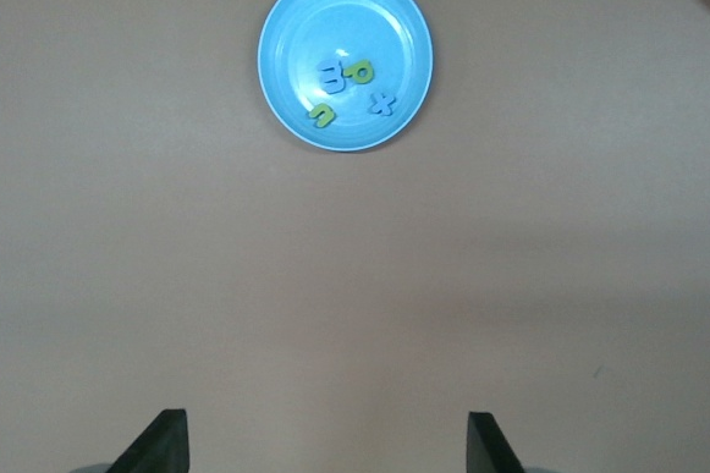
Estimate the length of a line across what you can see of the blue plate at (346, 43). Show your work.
True size ≈ 19.8 cm
Edges: (258, 59), (431, 59)
Size in pixels = 431 - 258 = 173 px
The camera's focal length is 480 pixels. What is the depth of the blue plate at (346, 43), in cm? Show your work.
Distance = focal length · true size / size in pixels = 480 · 19.8 / 173 = 54.9 cm
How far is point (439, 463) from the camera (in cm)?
65.7
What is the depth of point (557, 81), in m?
0.56
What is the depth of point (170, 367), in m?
0.64
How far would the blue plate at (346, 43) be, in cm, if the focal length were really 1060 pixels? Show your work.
Distance = focal length · true size / size in pixels = 1060 · 19.8 / 173 = 121.3 cm
